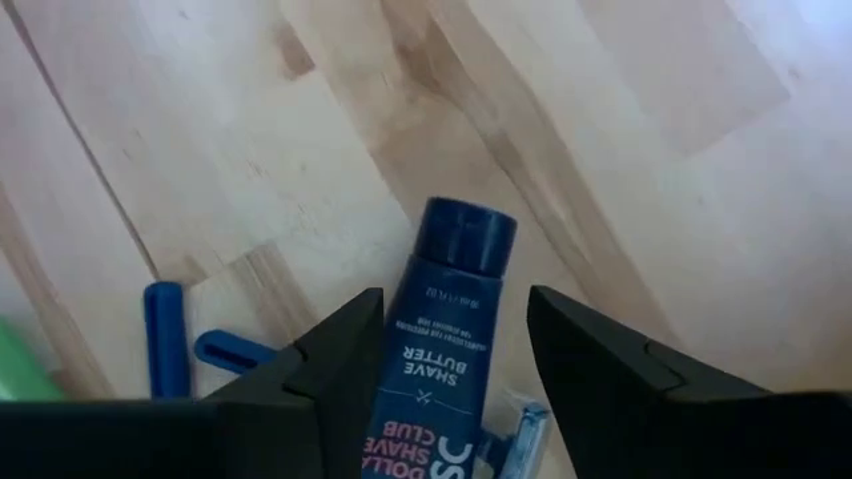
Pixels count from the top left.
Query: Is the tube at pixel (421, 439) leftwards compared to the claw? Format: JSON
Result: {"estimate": true}
